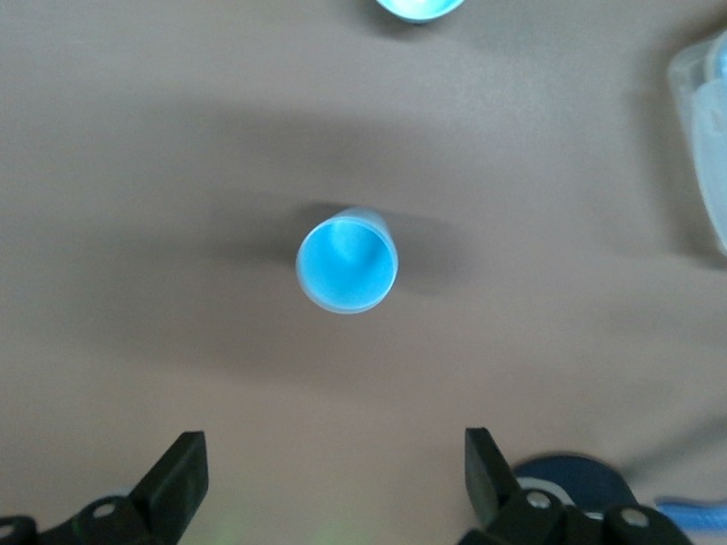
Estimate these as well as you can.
fingertip-to-cup located at (x=347, y=263) distance (m): 0.265
